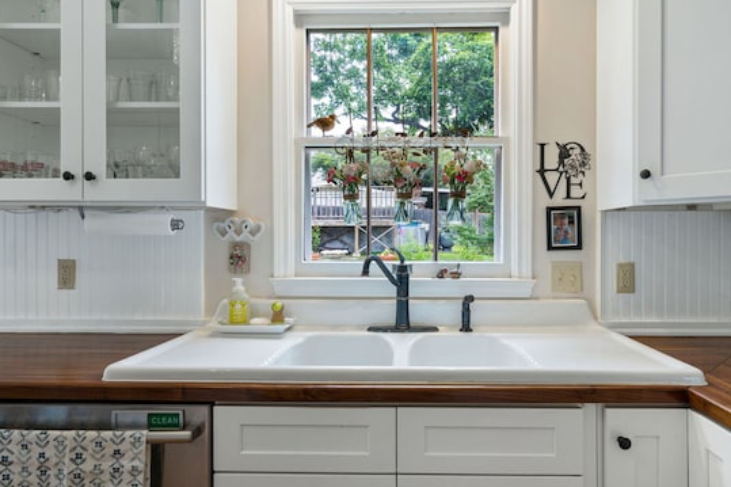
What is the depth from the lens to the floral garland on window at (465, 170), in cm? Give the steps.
Opposite edges: (475, 157), (451, 197)
Physical span parallel to the image plane: about 17.9 cm
Apparent span = sqrt((475 - 451)^2 + (197 - 157)^2) = 47 px
Focal length: about 470 px
Distance from the camera = focal length * physical span / apparent span = 470 * 17.9 / 47 = 179.0 cm
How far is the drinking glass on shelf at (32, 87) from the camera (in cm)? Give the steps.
Opposite edges: (31, 72), (31, 101)
Physical span parallel to the image plane: about 9.3 cm
Apparent span = 101 - 72 = 29 px
Distance from the camera = focal length * physical span / apparent span = 470 * 9.3 / 29 = 150.7 cm
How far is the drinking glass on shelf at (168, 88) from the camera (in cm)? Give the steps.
Opposite edges: (167, 71), (167, 102)
Physical span parallel to the image plane: about 9.7 cm
Apparent span = 102 - 71 = 31 px
Distance from the camera = focal length * physical span / apparent span = 470 * 9.7 / 31 = 147.1 cm
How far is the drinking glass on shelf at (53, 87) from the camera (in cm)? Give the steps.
Opposite edges: (52, 69), (51, 101)
Physical span parallel to the image plane: about 10.2 cm
Apparent span = sqrt((52 - 51)^2 + (101 - 69)^2) = 32 px
Distance from the camera = focal length * physical span / apparent span = 470 * 10.2 / 32 = 149.8 cm
